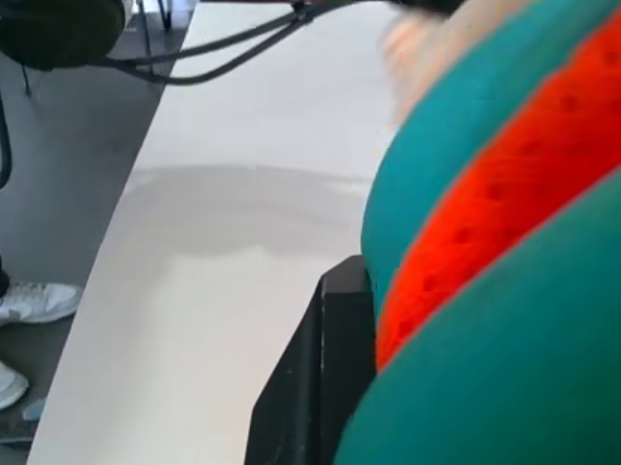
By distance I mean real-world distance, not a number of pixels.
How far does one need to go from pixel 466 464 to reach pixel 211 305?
288mm

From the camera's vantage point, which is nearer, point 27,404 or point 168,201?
point 168,201

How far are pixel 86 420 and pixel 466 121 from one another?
0.897 ft

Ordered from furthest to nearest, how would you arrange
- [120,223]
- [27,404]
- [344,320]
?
[27,404]
[120,223]
[344,320]

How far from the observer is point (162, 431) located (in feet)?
0.915

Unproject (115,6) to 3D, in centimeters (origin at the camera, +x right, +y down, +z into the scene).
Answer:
(-9.5, -11.0, 28.9)

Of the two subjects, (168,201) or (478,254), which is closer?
(478,254)

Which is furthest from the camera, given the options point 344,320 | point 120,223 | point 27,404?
point 27,404

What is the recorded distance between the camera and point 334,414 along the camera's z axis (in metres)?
0.063

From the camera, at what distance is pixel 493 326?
5.2 centimetres

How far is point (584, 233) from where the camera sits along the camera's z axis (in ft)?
0.162

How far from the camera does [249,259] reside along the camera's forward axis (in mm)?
355

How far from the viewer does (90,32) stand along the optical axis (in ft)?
0.969

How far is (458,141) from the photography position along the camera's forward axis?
0.060 meters

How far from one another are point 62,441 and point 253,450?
243mm

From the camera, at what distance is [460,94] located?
0.205 feet

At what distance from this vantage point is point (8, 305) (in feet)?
3.316

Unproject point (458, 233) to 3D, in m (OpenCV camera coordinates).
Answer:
(0.015, 0.000, 0.058)

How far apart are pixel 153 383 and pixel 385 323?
0.848 feet

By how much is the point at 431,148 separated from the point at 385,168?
10 millimetres

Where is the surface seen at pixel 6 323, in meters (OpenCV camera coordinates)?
(-0.515, 0.155, 1.031)

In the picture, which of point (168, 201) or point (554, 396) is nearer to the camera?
point (554, 396)
